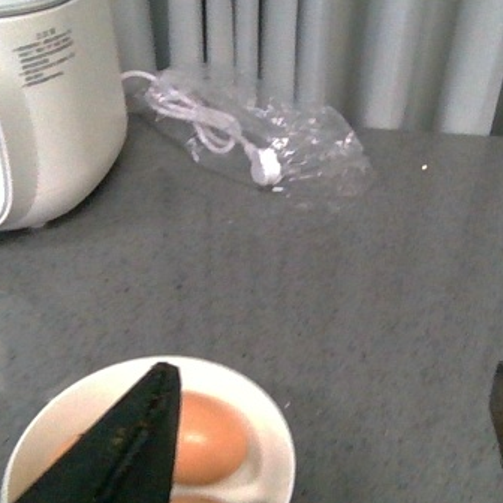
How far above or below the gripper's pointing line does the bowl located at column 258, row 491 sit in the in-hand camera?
164 mm down

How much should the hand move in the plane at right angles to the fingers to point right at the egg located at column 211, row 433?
39 mm left; 140 mm down

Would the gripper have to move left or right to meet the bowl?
Left

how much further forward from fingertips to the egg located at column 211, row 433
116 mm

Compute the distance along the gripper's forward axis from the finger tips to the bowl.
103 mm

